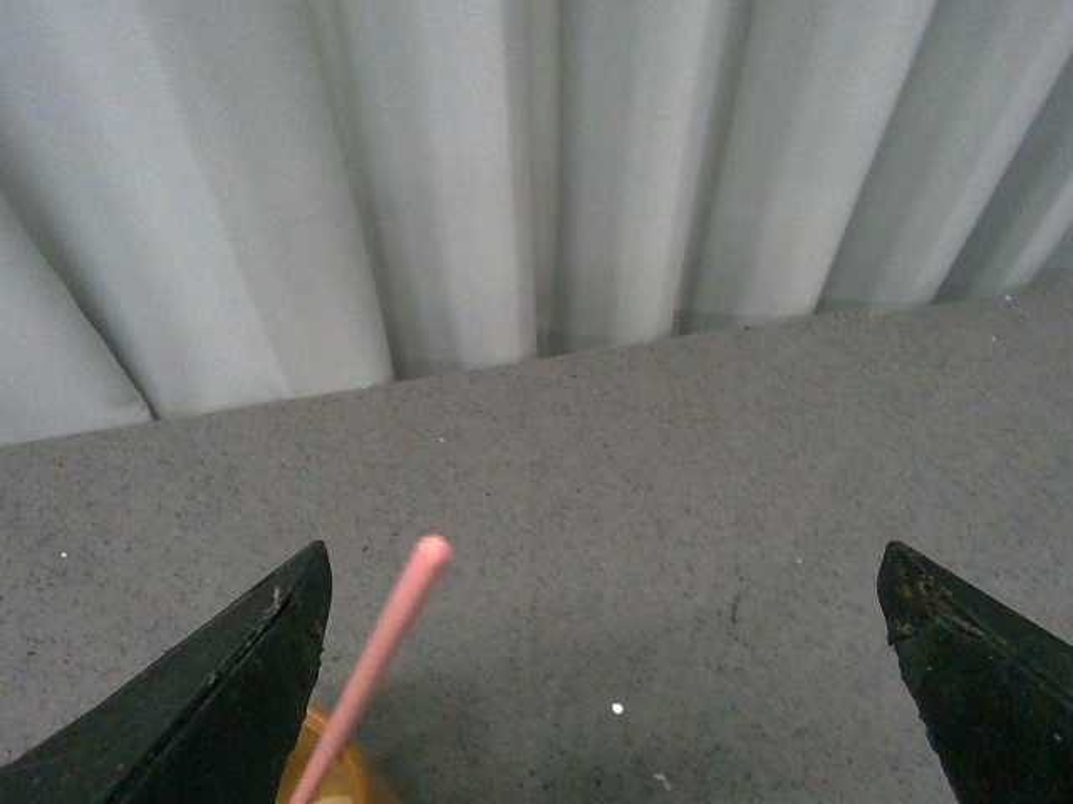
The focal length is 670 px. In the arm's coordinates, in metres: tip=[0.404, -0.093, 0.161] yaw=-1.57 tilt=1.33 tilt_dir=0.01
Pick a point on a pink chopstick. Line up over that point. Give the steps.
Pink chopstick: pixel (430, 556)
Going straight down, the gripper lands: below the picture
Error right in the picture: about -0.035 m
Error up in the picture: about 0.030 m
Picture right, in the arm's axes = (cos(yaw), sin(yaw)) = (cos(-1.57), sin(-1.57)) = (0.001, -1.000)
Picture up, in the arm's axes = (-sin(yaw), cos(yaw)) = (1.000, 0.001)
Move = error right * picture right + error up * picture up = -0.035 * (0.001, -1.000) + 0.030 * (1.000, 0.001) = (0.030, 0.035) m
New position = tip + move = (0.404, -0.093) + (0.030, 0.035) = (0.434, -0.058) m
Distance to move = sqrt(0.030^2 + 0.035^2) = 0.046 m
Lined up to begin with (within 0.02 m)? 0.046 >= 0.02, so no
